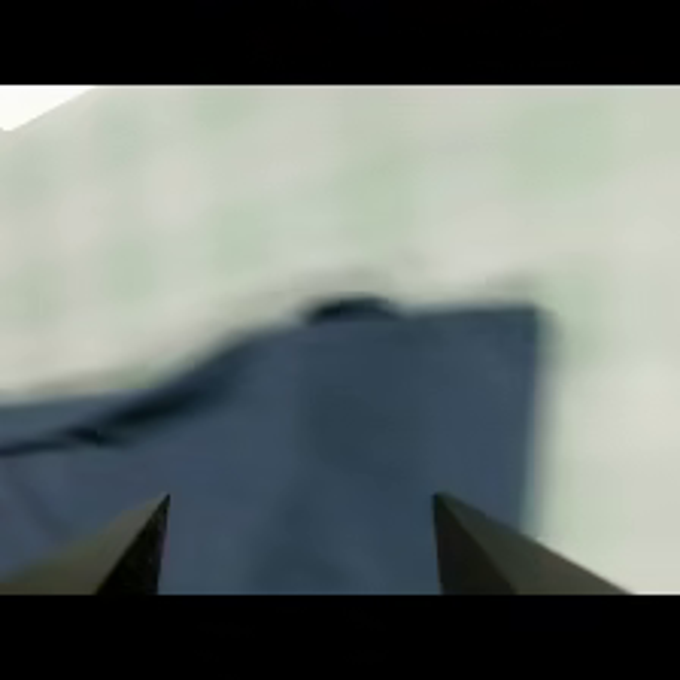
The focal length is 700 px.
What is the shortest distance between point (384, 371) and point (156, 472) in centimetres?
16.1

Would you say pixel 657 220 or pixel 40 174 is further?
pixel 40 174

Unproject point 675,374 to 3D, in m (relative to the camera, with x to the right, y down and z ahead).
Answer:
(0.146, -0.001, 0.269)

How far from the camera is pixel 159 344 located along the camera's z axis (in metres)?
0.401

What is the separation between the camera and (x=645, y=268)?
268 millimetres

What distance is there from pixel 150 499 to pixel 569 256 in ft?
0.878

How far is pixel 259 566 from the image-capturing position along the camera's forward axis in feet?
1.252

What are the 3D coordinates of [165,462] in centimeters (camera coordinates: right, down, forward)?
(-7.6, 5.0, 40.6)

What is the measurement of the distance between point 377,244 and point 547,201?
0.077 metres

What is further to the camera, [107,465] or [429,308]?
[107,465]

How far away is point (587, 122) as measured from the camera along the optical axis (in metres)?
0.272

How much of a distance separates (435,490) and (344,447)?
0.049m

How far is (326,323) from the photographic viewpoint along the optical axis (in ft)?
1.119

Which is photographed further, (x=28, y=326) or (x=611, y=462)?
(x=28, y=326)

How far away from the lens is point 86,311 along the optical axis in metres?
0.429

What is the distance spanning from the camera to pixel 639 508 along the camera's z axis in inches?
11.09

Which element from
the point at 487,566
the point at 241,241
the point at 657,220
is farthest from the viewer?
the point at 241,241

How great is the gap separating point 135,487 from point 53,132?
0.223 meters

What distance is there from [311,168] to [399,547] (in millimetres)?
189

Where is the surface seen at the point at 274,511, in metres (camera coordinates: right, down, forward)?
(-0.011, 0.071, 0.371)

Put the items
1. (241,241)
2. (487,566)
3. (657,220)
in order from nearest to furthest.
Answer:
(487,566), (657,220), (241,241)

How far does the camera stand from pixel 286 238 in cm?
35.0

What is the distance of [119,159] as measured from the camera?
1.315ft
